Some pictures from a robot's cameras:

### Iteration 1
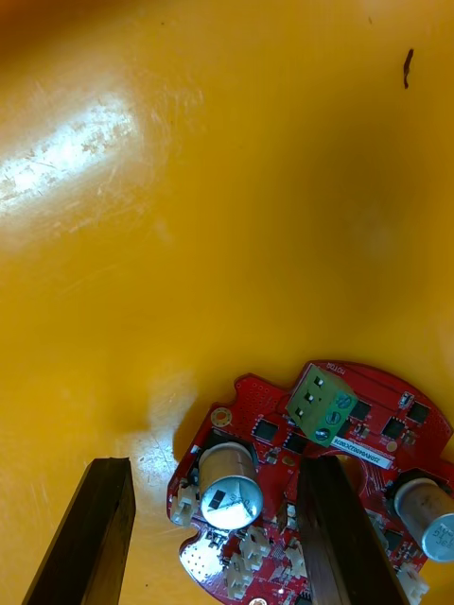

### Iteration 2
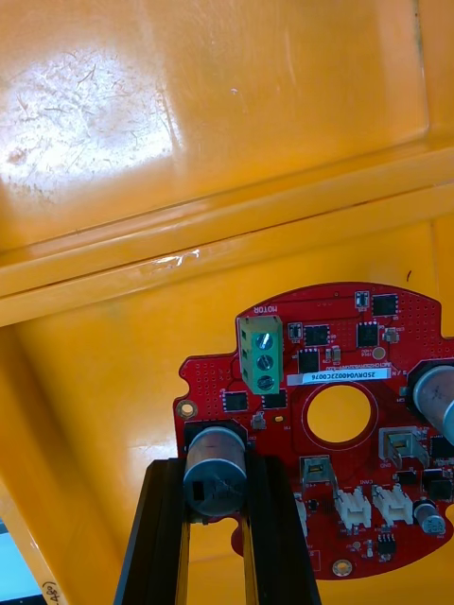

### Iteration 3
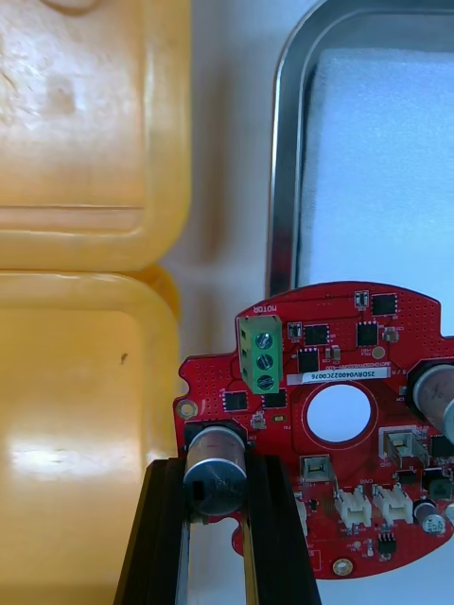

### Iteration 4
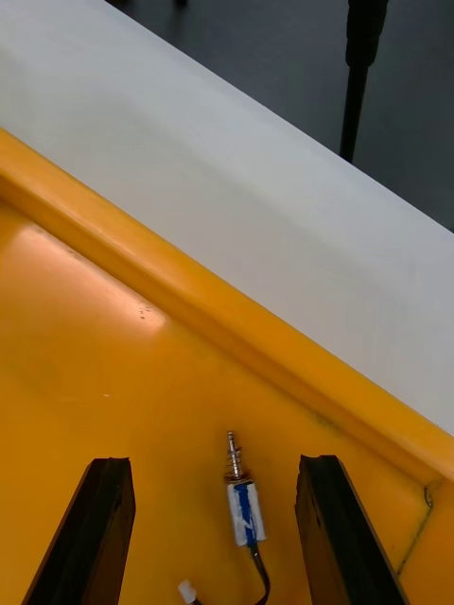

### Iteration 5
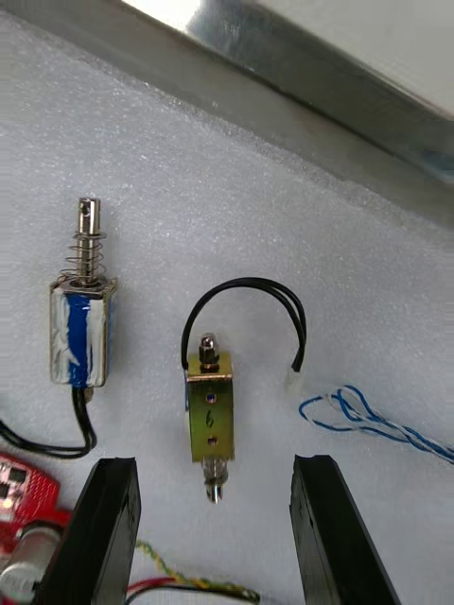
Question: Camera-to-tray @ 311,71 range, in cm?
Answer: 7.2

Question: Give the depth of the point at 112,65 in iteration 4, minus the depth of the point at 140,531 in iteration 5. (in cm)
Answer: 8.6

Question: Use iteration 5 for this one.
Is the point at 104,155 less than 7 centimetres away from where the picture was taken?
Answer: no

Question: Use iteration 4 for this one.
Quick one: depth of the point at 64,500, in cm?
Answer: 18.9

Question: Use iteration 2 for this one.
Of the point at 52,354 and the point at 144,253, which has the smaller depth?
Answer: point at 144,253

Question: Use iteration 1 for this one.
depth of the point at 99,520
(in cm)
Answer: 8.0

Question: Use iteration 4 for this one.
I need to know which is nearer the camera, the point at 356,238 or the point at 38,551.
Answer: point at 38,551

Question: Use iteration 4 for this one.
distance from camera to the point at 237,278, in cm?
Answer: 22.0

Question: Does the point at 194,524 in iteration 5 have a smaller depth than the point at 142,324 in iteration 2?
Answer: yes

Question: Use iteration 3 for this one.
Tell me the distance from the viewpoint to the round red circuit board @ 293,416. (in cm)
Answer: 11.3

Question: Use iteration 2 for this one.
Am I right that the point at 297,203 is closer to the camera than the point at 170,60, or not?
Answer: yes

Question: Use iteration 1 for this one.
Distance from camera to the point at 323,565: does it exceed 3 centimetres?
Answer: yes

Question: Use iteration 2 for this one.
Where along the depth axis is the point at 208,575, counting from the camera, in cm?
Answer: 33.7

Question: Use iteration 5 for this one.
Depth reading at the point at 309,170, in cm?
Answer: 10.5

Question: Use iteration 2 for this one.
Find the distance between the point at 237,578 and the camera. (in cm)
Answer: 33.2

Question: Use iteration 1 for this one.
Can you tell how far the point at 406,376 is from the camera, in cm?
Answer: 10.9

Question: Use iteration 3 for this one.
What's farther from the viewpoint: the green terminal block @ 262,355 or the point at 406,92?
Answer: point at 406,92

